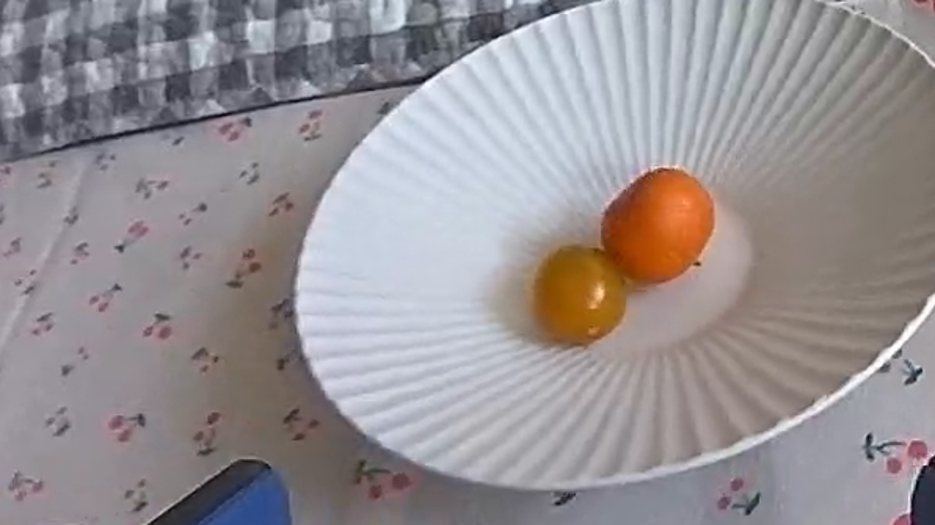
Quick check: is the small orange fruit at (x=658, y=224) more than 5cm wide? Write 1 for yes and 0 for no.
0
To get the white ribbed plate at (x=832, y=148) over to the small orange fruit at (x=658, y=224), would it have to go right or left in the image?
left
